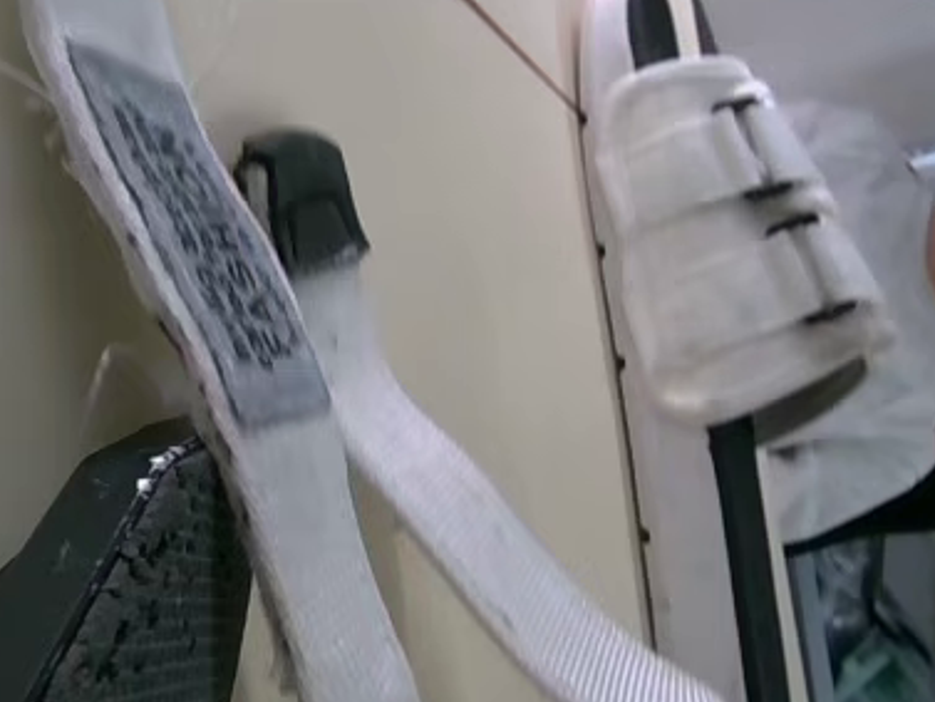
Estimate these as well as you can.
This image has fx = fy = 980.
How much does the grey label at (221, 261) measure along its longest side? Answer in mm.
Around 38 millimetres
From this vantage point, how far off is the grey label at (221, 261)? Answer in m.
Around 0.090 metres
